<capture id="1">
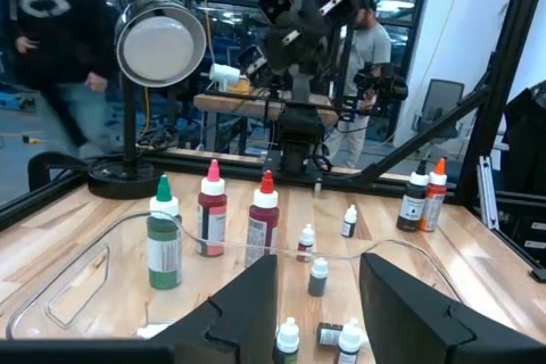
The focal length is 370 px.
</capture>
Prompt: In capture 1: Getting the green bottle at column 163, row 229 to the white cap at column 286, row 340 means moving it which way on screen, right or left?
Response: right

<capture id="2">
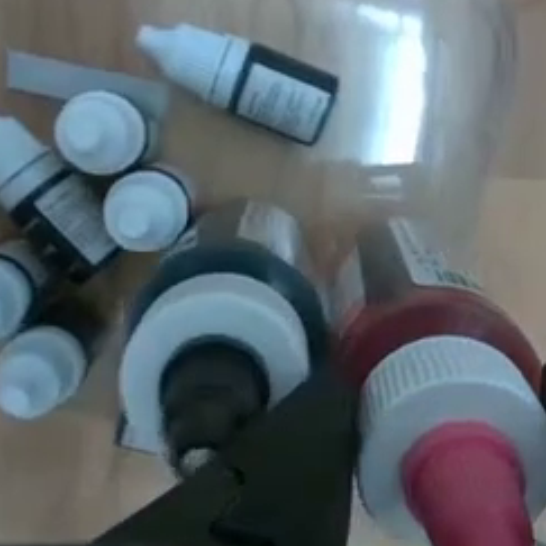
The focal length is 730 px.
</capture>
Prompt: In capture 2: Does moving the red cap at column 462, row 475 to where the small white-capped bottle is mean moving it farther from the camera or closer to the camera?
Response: farther

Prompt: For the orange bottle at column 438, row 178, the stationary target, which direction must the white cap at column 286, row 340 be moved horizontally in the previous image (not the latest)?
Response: right

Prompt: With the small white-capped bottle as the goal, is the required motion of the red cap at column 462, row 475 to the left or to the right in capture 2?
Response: left

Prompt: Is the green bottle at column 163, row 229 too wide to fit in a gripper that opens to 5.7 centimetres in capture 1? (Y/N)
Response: N.

